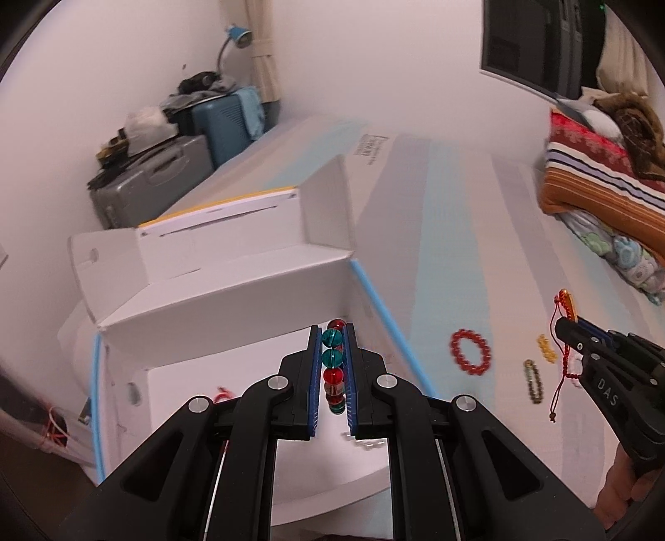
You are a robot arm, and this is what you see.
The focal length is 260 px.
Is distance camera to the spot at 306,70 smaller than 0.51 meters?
No.
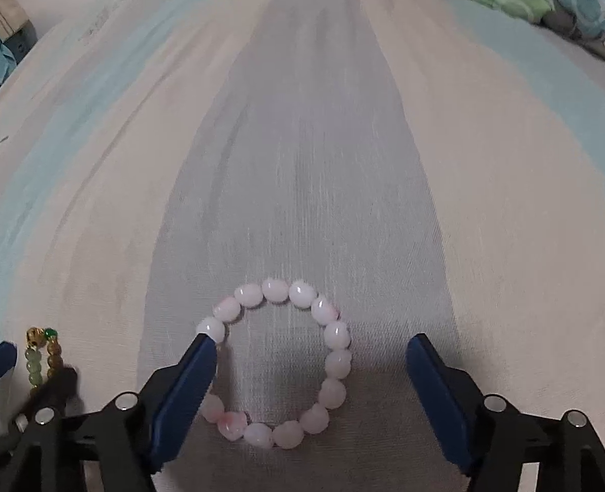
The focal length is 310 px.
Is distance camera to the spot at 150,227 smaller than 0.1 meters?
No.
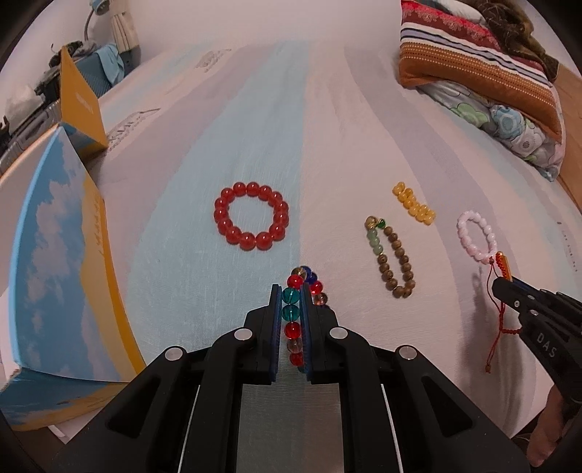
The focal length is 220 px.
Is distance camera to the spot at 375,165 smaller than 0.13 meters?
No.
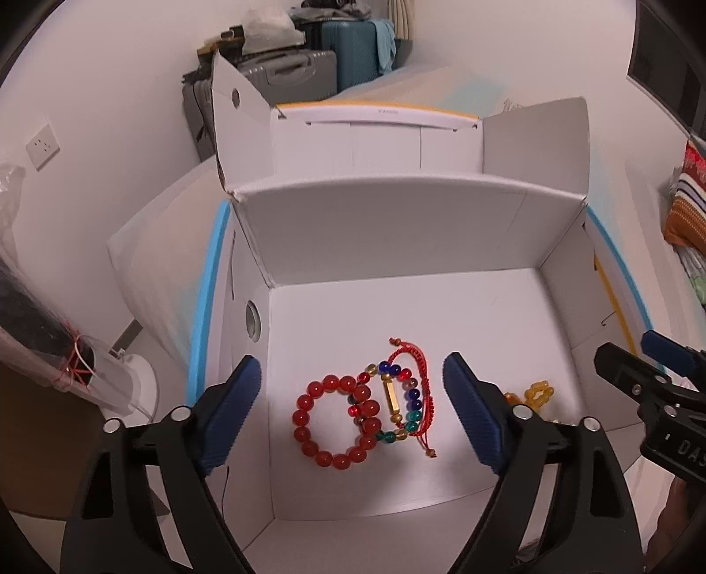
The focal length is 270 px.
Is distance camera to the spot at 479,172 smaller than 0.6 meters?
Yes.
